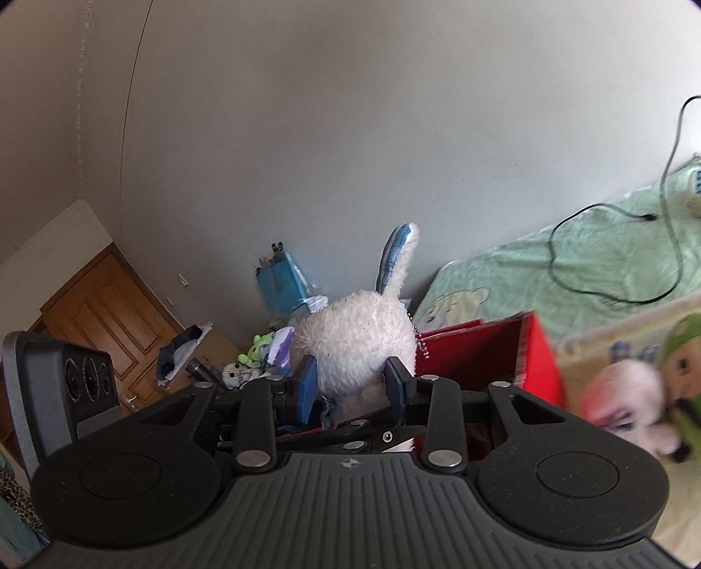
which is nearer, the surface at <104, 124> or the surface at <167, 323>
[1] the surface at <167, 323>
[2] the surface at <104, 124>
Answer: 2
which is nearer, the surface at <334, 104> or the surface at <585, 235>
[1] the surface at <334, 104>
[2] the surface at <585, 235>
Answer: 2
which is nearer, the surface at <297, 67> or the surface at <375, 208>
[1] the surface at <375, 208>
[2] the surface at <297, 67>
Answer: 2
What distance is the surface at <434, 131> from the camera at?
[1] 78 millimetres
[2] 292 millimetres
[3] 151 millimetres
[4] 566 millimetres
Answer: 4
